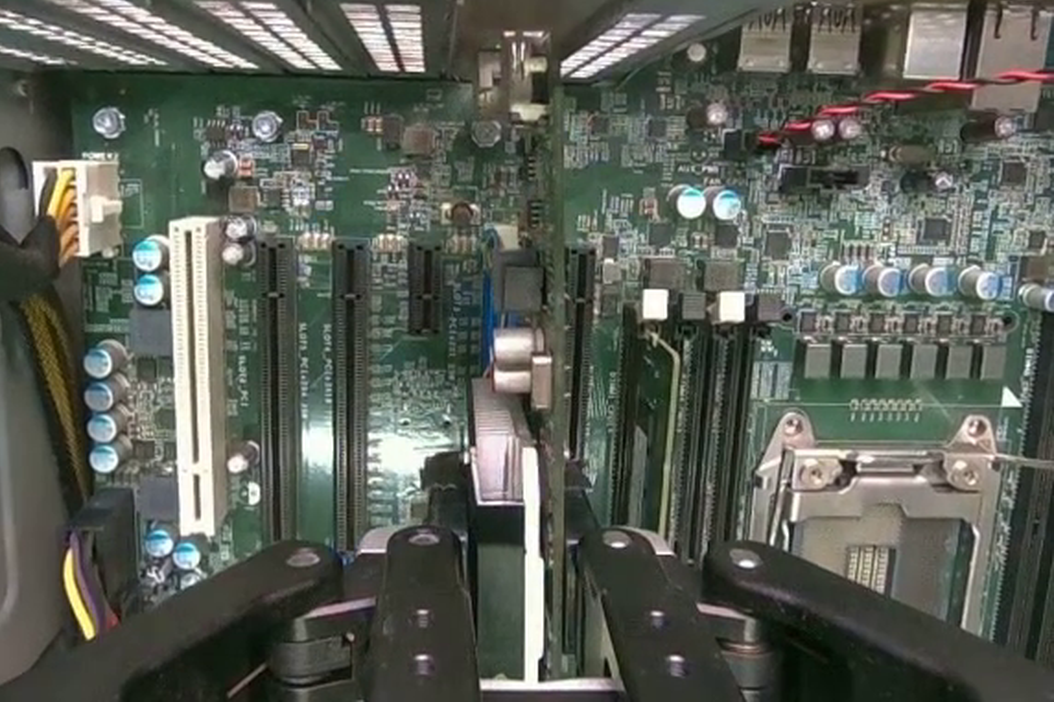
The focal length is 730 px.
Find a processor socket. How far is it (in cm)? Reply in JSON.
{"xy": [900, 518], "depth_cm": 21.5}
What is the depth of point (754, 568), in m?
0.099
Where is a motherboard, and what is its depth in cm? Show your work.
Position in the image: (798, 332)
Edges: (85, 309), (1037, 347)
Size in the image = √((1037 − 85)² + (347 − 309)²) = 953 px
Physical size ≈ 27.4 cm
Depth = focal length × physical size ÷ size in the image = 730 × 27.4 ÷ 953 = 21.0 cm
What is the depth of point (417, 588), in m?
0.092
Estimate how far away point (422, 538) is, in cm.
10.9
